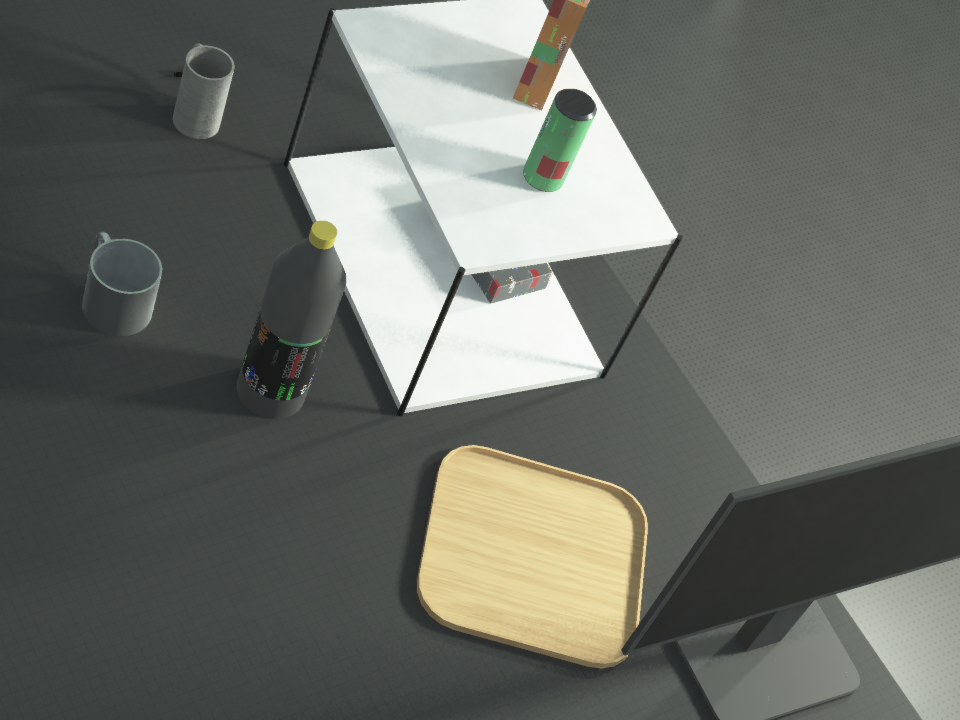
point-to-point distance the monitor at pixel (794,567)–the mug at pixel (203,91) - 1.03 metres
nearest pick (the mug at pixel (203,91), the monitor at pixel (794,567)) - The monitor
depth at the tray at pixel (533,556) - 2.33 metres
